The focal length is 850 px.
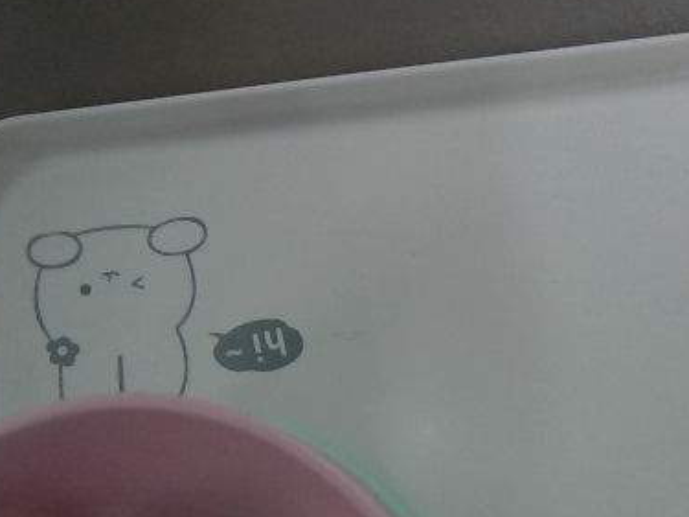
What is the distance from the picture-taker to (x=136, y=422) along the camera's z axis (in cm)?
20.2

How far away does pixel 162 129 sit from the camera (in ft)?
0.93

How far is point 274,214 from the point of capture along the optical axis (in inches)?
10.78

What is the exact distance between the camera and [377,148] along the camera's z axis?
0.894 ft

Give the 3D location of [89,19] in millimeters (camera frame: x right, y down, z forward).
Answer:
(-86, -81, 297)

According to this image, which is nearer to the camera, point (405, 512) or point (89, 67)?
point (405, 512)

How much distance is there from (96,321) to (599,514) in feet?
0.55

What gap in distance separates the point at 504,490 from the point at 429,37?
145mm

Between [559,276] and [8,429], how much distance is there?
15.8 centimetres

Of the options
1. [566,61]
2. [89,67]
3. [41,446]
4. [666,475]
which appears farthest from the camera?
[89,67]

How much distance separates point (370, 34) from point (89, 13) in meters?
0.10

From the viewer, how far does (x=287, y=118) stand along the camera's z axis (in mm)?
277

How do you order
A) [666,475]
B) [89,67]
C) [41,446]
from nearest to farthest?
[41,446], [666,475], [89,67]

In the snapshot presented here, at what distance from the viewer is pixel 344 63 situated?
11.05 inches

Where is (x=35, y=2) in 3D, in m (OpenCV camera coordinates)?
(-0.106, -0.088, 0.301)

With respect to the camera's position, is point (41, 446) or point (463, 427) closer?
point (41, 446)

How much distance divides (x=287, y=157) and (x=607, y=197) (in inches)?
4.00

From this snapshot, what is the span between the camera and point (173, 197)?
0.918ft

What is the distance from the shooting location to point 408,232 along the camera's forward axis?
266mm

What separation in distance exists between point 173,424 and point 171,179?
10.2 centimetres

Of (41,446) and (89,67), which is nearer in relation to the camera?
(41,446)

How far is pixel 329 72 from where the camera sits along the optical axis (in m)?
0.28

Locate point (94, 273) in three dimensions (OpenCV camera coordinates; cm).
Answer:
(-8.1, 0.5, 27.9)
